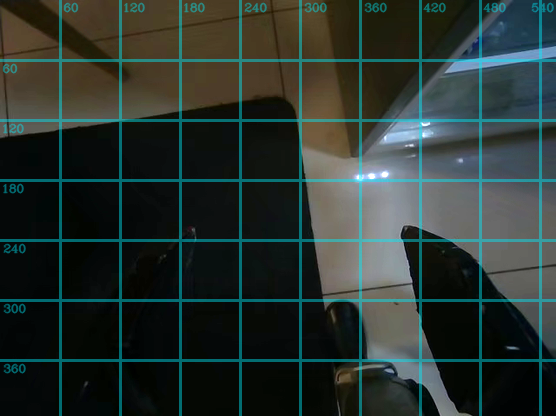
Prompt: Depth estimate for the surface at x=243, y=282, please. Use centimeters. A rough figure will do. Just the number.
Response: 63

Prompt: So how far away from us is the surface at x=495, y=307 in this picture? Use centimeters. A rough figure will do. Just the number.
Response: 7

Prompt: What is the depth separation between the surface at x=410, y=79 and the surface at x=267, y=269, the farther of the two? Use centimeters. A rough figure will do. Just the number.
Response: 31

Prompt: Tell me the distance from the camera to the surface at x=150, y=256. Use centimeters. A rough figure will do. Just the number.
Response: 9

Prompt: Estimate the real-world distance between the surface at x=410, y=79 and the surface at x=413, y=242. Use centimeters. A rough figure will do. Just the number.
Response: 26

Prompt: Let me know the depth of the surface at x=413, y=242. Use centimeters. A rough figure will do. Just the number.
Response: 10

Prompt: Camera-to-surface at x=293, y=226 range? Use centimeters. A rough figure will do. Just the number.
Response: 64

